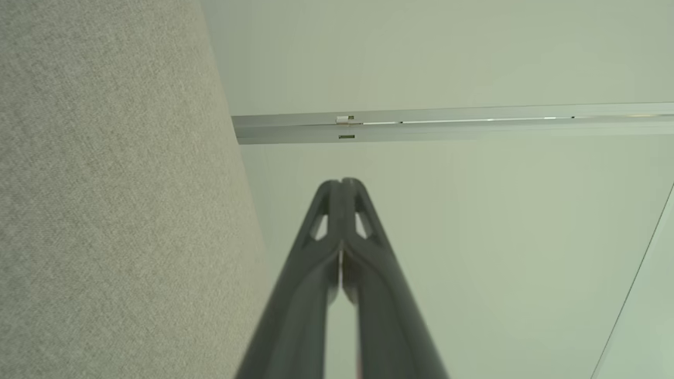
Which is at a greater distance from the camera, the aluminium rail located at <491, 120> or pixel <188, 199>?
The aluminium rail located at <491, 120>

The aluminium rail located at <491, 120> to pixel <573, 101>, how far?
Around 15.1 cm

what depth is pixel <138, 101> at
Around 23.9 cm

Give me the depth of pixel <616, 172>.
Around 78.6 cm

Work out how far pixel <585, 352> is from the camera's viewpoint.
Around 112.4 cm

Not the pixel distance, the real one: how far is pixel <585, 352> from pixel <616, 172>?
Around 63.4 cm

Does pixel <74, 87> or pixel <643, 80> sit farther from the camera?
Pixel <643, 80>

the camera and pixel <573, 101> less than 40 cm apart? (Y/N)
N

